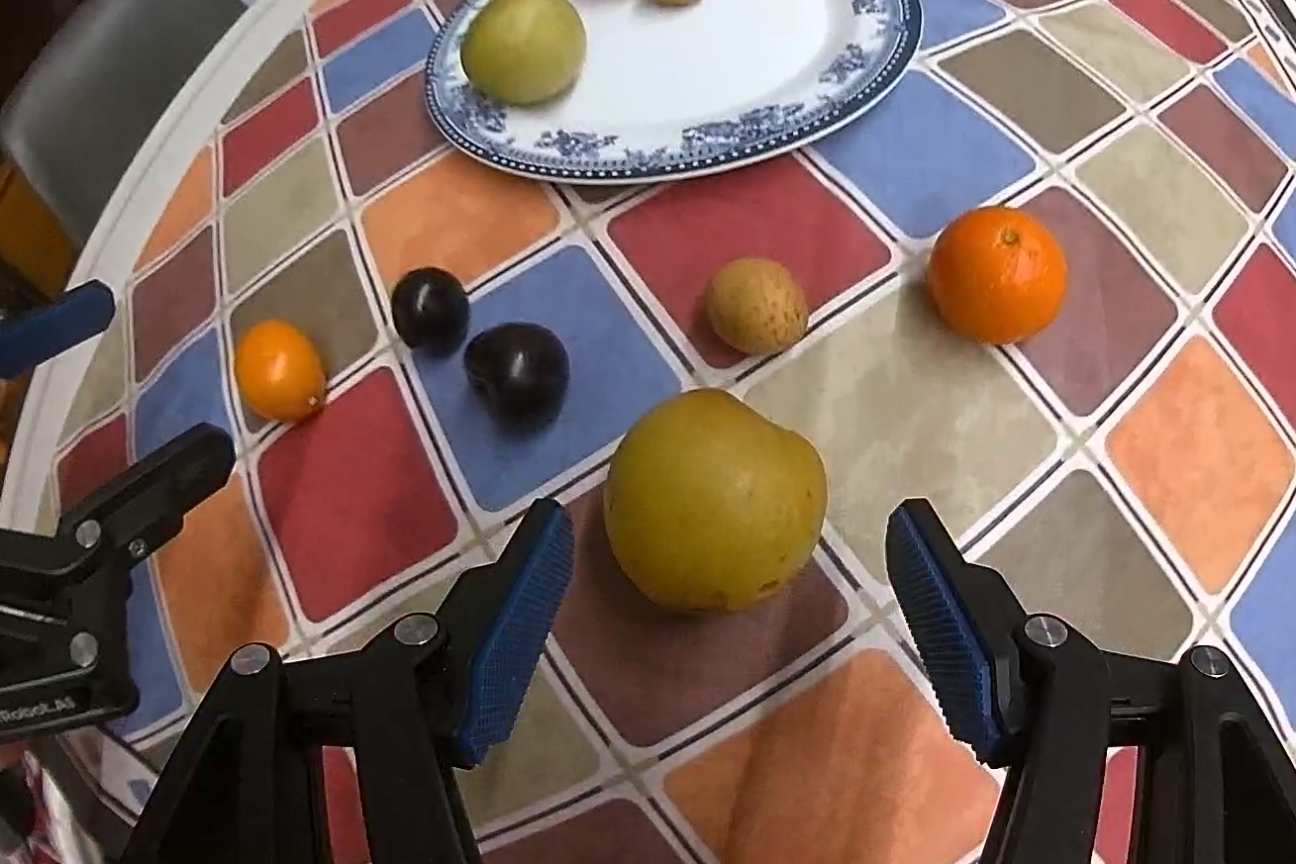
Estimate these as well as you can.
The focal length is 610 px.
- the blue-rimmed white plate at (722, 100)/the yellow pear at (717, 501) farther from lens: The blue-rimmed white plate.
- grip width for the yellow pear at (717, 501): 5 centimetres.
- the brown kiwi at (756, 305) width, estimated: 3 centimetres.
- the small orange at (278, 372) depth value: 16 centimetres.
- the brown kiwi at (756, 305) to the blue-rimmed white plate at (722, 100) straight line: 10 centimetres.
